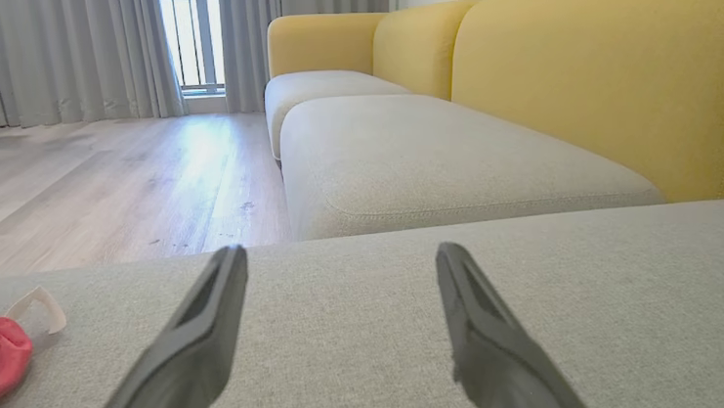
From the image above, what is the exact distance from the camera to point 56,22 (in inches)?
128.37

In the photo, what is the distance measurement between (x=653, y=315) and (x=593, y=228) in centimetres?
17.4

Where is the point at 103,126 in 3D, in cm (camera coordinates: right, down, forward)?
(-179.3, -53.7, 322.7)

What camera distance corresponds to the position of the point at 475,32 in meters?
1.550

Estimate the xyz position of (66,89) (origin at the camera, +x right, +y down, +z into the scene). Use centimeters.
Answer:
(-216.1, -84.1, 339.3)

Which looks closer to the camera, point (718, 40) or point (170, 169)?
point (718, 40)

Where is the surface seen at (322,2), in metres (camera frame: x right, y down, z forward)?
(-0.292, -1.501, 3.589)

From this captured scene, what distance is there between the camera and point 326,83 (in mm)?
2040

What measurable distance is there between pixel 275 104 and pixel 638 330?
1.748 metres

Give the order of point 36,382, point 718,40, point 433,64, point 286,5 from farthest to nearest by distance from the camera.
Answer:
point 286,5 > point 433,64 > point 718,40 > point 36,382

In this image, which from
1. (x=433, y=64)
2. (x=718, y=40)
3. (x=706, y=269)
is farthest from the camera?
(x=433, y=64)

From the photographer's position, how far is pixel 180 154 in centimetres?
243.9

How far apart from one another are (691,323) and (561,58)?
3.009 feet

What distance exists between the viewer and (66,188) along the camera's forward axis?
1.937m

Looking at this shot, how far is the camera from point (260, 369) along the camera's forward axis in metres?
0.282

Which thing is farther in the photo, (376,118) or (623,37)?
(376,118)

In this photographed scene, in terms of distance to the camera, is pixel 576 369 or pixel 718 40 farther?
pixel 718 40

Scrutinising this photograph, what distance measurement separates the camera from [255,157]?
7.802 ft

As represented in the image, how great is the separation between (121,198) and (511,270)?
1.770m

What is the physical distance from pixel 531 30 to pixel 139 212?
136.1cm

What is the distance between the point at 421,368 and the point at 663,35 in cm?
81.2

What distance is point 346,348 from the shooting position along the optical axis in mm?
297

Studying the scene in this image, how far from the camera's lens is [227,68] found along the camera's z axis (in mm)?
3585
